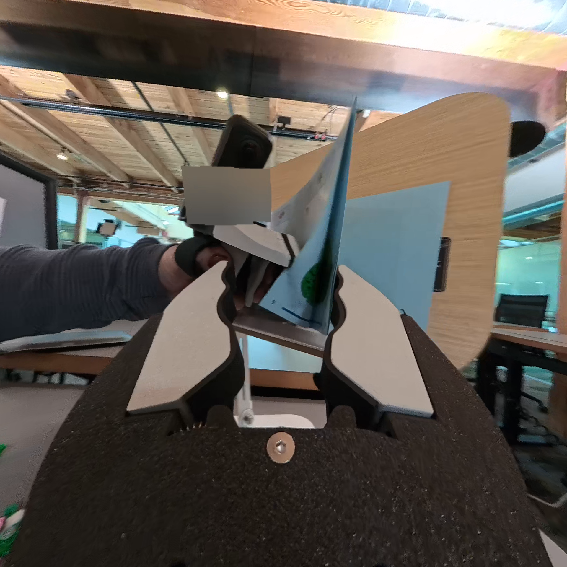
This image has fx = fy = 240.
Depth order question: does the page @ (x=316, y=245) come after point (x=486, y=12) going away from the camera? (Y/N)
N
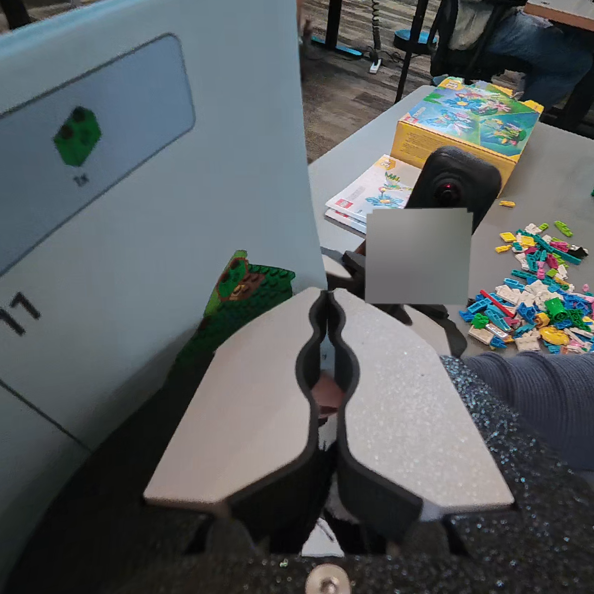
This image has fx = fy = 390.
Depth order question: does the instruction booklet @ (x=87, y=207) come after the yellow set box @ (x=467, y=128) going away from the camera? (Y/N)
N
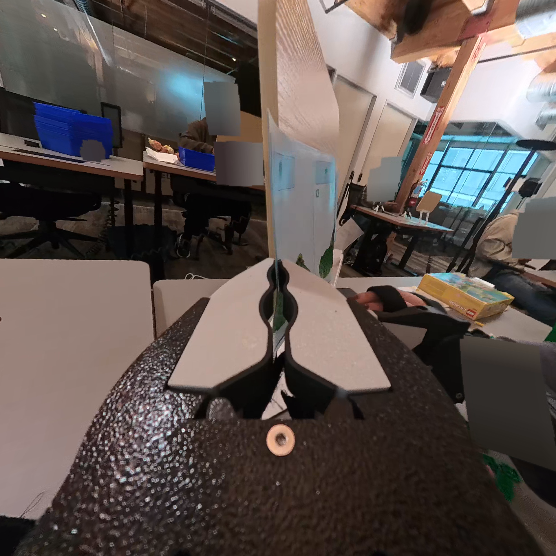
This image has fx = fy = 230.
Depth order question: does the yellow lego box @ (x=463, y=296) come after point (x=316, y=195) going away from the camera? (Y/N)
Y
